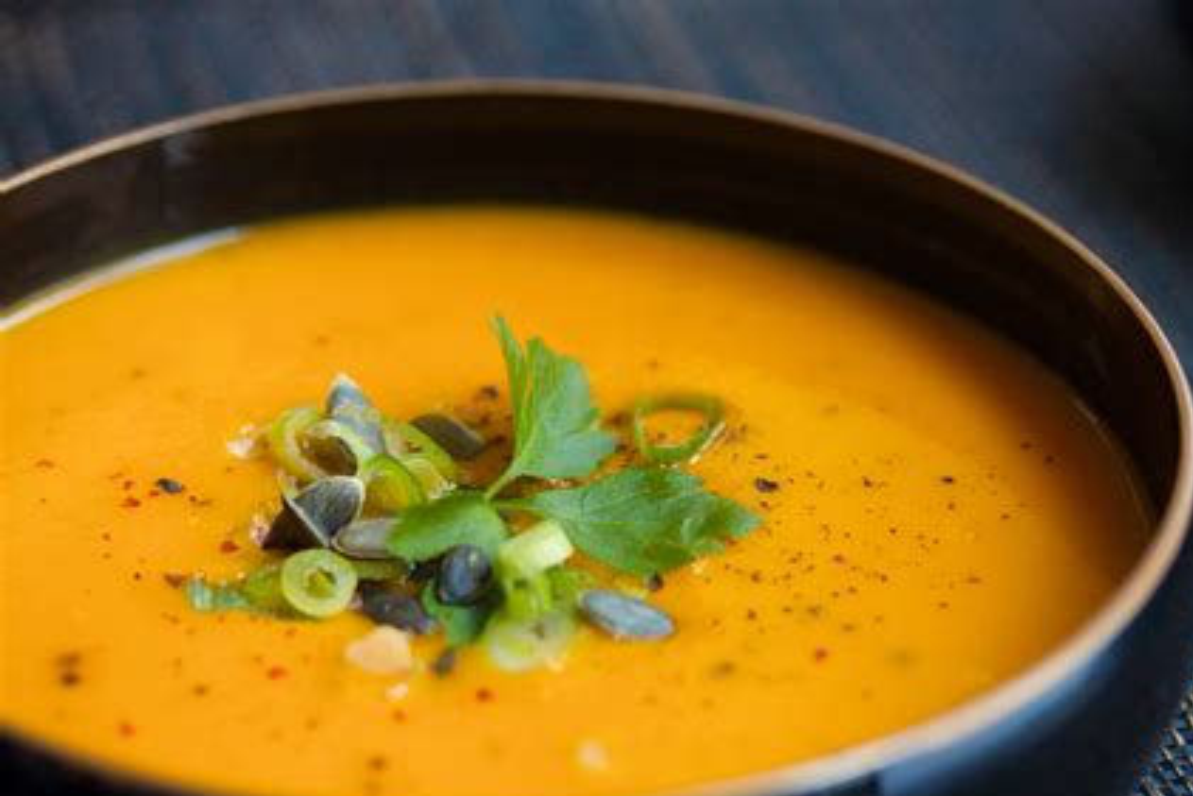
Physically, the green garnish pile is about 7.3 cm in length.
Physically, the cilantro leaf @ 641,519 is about 3.3 cm in length.
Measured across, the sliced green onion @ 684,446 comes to 1.2 cm.
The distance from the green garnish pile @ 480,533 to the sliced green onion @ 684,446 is 4.7 cm.
